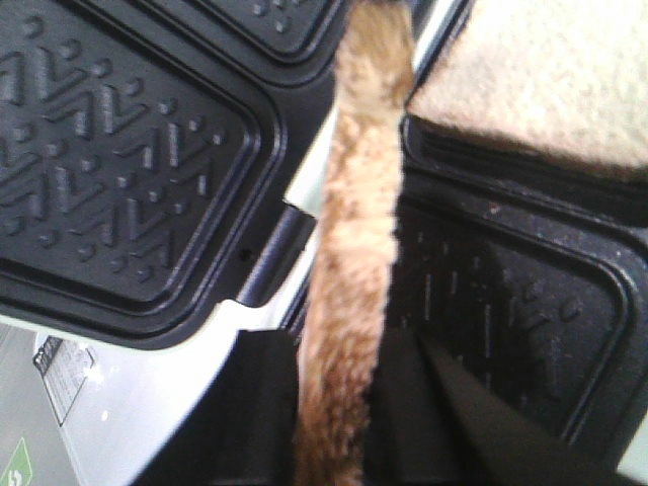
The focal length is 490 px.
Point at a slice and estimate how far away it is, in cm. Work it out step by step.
Location: (350, 254)
Endpoints: (319, 239), (397, 249)
Size in the image = sqrt((397 - 319)^2 + (249 - 239)^2) = 79 px
True size ≈ 1.6 cm
Distance from the camera = focal length * true size / size in the image = 490 * 1.6 / 79 = 9.9 cm
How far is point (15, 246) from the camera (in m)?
0.187
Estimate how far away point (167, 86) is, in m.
0.203
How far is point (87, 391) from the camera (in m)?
0.442
